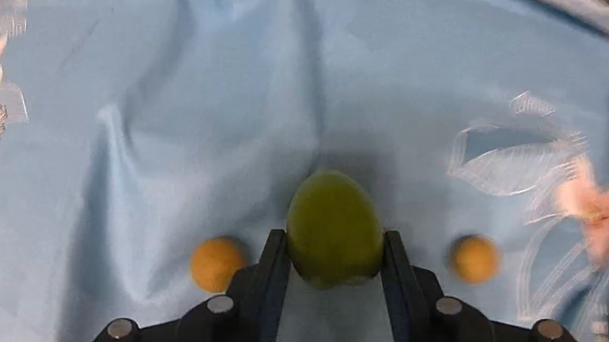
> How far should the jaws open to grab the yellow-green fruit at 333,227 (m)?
Looks like 0.030 m.
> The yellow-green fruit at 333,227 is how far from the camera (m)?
Looks like 0.105 m.
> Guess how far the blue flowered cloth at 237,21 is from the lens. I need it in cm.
I'd estimate 23.3 cm.
